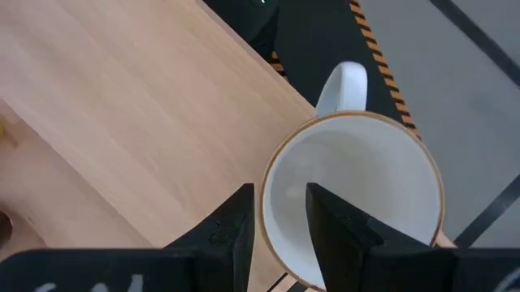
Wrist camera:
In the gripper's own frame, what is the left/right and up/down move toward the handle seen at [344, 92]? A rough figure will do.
Right 4 centimetres, then up 3 centimetres
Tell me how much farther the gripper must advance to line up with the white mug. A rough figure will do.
5 centimetres
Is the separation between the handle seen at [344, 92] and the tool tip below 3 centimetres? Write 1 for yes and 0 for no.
0
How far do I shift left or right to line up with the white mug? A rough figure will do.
Right 6 centimetres
